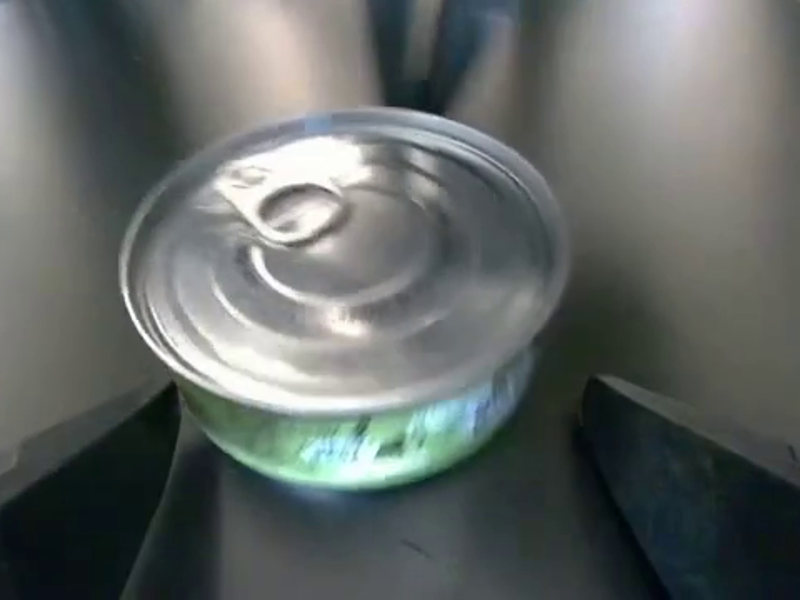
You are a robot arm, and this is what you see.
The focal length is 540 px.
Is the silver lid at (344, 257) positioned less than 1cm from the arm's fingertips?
Nope.
